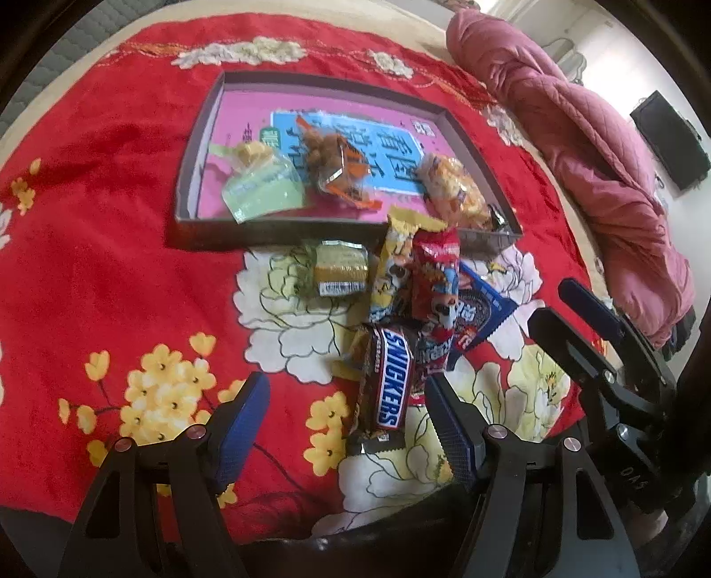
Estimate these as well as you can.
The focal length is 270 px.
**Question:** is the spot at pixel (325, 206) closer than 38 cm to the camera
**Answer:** yes

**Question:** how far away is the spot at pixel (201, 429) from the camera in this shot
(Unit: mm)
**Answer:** approx. 73 mm

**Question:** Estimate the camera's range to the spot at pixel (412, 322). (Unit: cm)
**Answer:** approx. 15.7 cm

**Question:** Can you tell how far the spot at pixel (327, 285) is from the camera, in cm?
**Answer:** approx. 16.5 cm

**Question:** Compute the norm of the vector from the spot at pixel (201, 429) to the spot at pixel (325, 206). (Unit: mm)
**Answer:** approx. 162 mm

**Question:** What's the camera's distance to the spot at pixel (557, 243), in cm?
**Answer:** approx. 33.8 cm

